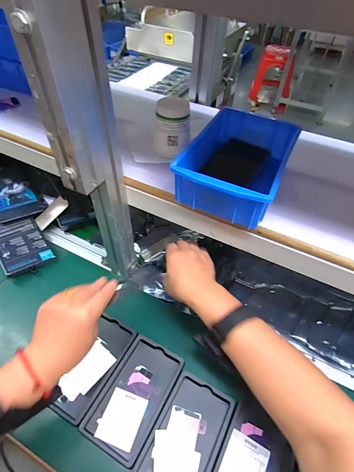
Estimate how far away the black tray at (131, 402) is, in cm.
43.5
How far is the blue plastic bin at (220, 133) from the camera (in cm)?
40.8
